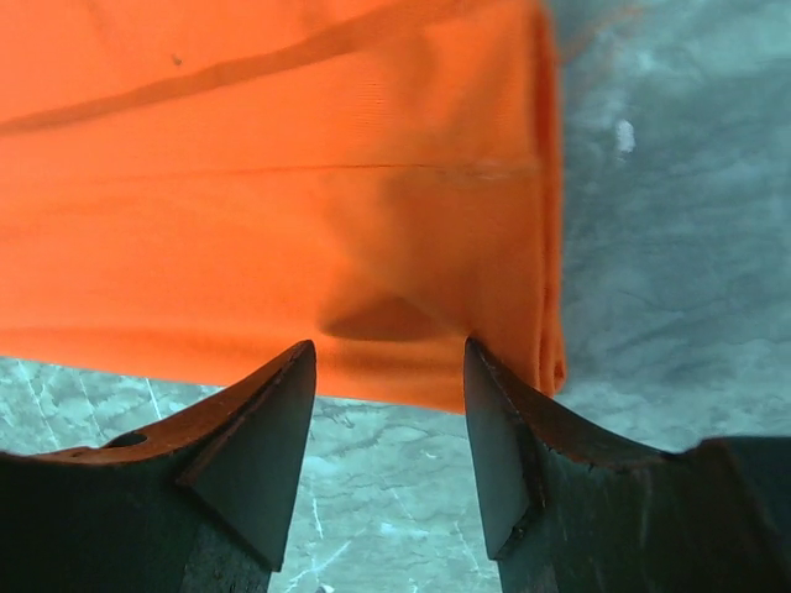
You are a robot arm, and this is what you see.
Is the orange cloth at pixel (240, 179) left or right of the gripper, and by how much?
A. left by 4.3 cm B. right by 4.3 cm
A
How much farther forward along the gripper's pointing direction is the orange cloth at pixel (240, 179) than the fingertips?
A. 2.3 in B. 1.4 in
B
